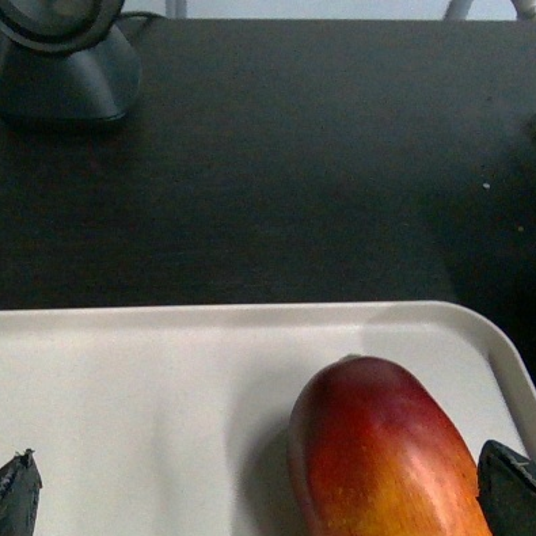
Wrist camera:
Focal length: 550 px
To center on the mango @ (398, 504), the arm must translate right.
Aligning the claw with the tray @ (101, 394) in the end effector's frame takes 5.5 centimeters to the left and 7.3 centimeters down.
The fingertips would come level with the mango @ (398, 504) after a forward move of 3.4 centimeters.
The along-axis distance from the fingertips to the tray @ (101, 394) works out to 11.9 centimeters.
